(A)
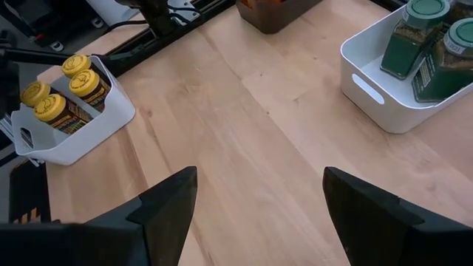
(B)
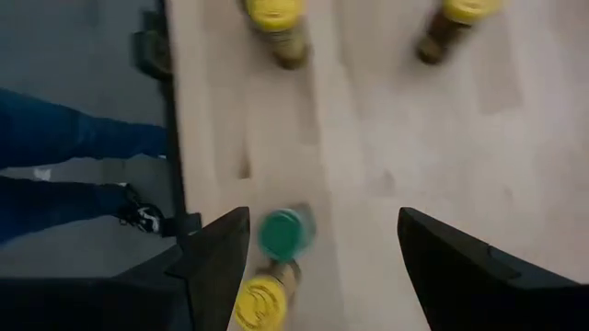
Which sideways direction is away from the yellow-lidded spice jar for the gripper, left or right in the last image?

left

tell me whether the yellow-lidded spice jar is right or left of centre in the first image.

left

